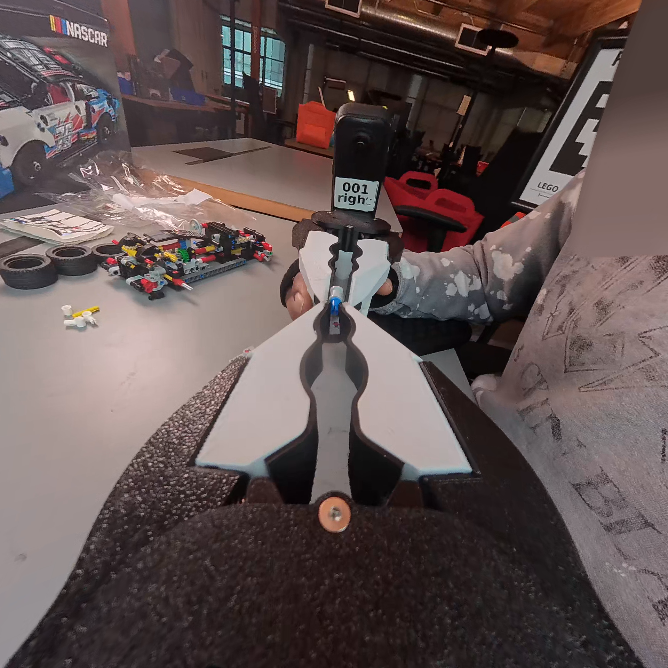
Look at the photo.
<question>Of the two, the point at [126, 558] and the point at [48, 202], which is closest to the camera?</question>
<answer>the point at [126, 558]</answer>
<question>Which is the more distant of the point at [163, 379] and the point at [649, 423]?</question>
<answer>the point at [163, 379]</answer>
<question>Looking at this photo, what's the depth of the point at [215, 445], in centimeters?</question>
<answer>about 6.8 centimeters</answer>
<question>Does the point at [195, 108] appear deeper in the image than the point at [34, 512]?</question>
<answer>yes</answer>
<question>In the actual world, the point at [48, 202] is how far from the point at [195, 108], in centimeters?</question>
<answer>about 328.3 centimeters</answer>
